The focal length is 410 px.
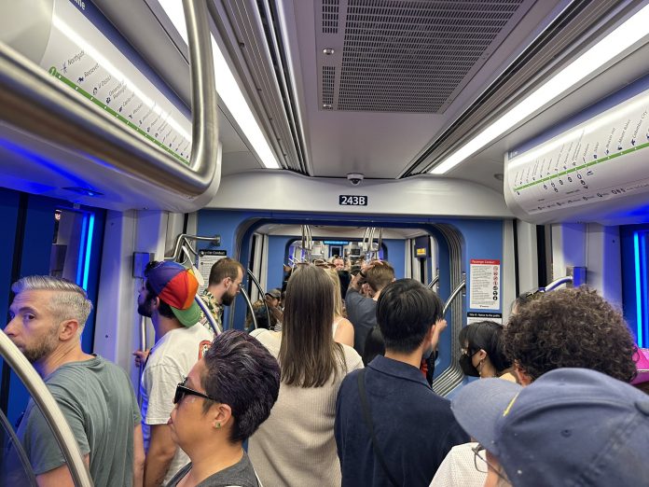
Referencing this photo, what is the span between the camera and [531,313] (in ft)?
3.76

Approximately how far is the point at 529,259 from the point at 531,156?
1.70 meters

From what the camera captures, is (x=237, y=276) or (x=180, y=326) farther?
(x=237, y=276)

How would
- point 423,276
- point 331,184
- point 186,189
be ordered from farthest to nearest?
point 423,276, point 331,184, point 186,189

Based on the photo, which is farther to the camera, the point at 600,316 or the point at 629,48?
the point at 629,48

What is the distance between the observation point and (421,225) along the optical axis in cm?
508

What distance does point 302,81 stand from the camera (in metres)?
2.02

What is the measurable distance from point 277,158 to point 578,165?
2352 mm

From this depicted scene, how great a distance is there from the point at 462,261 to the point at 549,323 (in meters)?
3.67

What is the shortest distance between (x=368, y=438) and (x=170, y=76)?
187 centimetres

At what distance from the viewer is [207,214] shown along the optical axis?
14.3ft

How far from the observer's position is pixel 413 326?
153 cm

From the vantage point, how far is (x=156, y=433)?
1.69 m

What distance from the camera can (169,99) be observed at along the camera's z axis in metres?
2.13

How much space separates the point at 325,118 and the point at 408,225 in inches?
108

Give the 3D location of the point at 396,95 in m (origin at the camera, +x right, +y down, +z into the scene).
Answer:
(0.37, -0.76, 2.12)

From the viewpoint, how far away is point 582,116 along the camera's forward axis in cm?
223

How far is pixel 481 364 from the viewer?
2.03m

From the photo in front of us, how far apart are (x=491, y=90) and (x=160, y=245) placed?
2.44 metres

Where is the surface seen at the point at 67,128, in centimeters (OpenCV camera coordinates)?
(-23, -10, 37)

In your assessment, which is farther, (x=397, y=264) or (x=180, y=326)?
(x=397, y=264)

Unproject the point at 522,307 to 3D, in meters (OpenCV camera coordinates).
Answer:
(0.59, 0.19, 1.22)

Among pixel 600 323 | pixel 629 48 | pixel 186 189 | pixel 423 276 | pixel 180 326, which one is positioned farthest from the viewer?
pixel 423 276
